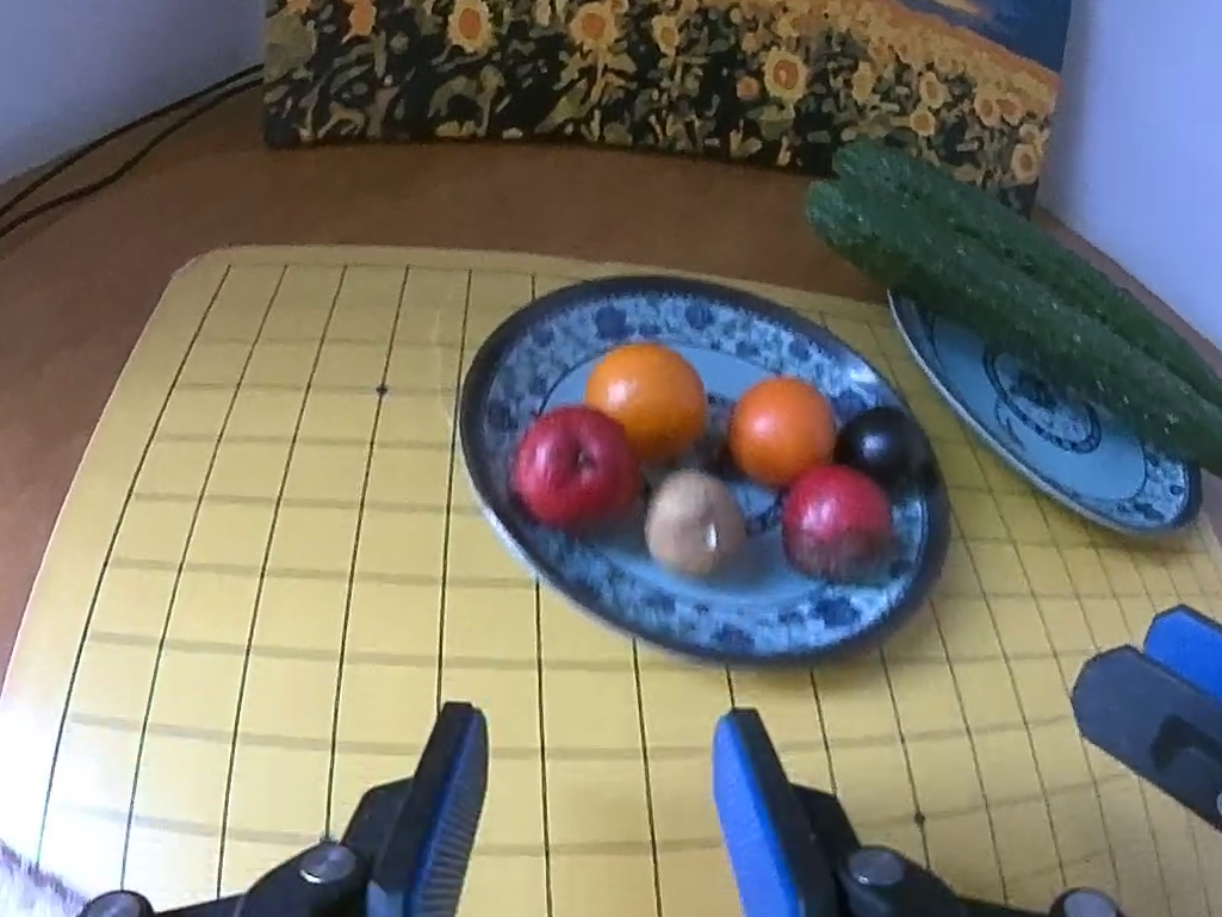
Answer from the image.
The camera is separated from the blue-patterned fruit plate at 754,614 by 0.183 m.
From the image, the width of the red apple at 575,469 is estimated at 0.029 m.
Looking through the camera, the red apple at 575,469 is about 0.167 m away.
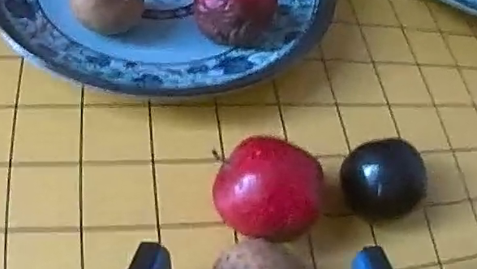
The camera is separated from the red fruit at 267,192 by 0.132 m.
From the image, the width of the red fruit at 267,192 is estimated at 0.030 m.
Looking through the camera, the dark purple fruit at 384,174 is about 0.150 m away.
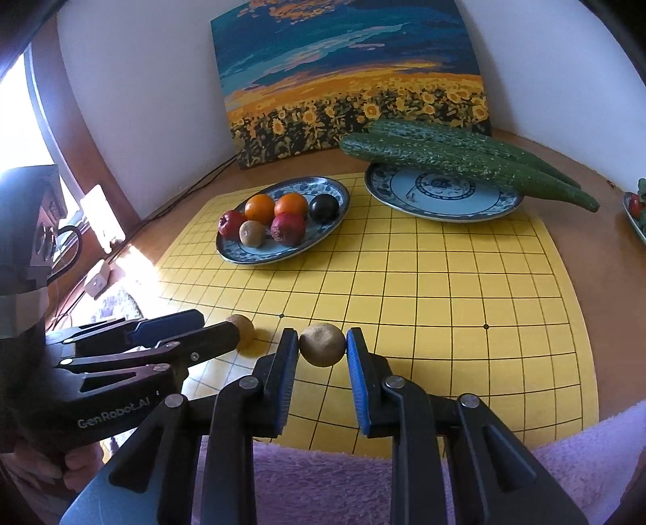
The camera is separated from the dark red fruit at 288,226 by 0.207 m.
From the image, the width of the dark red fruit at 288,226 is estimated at 0.030 m.
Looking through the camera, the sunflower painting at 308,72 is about 0.336 m away.
